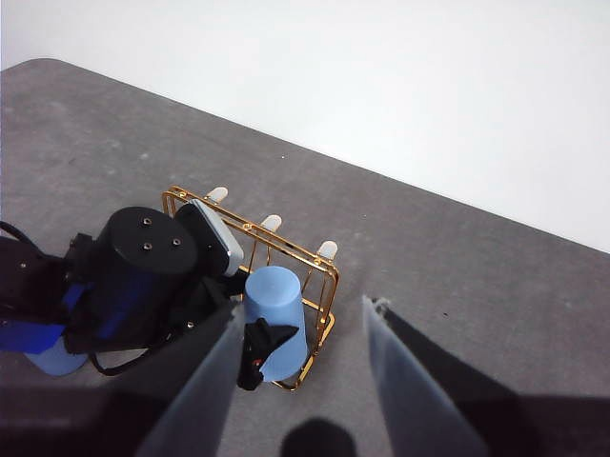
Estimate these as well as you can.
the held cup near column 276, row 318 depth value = 0.329m
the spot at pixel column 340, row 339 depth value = 0.588m
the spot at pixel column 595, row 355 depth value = 0.633m
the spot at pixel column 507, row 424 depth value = 0.061m
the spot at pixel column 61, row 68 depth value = 0.949m
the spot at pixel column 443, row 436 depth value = 0.081m
